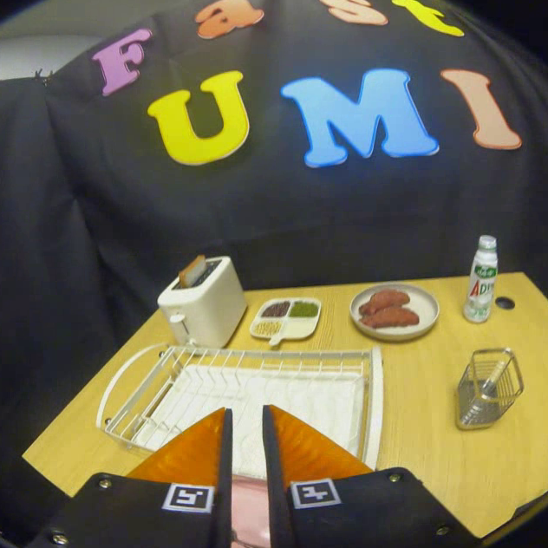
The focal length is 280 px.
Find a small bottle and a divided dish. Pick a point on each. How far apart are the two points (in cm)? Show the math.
Small bottle: pixel (482, 278), depth ~ 40.1 cm
Divided dish: pixel (287, 317), depth ~ 66.0 cm
Gap in the image plane ~ 36.5 cm
Depth gap = 66.0 - 40.1 = 25.9 cm
Total distance = sqrt(gap in the image plane**2 + depth gap**2) = sqrt(36.5**2 + 25.9**2) = 44.8 cm
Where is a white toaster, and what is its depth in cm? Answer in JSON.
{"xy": [203, 305], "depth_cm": 57.1}
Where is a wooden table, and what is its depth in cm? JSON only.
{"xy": [428, 444], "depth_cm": 28.0}
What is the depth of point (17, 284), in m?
0.669
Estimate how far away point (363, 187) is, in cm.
60.2
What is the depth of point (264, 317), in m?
0.689
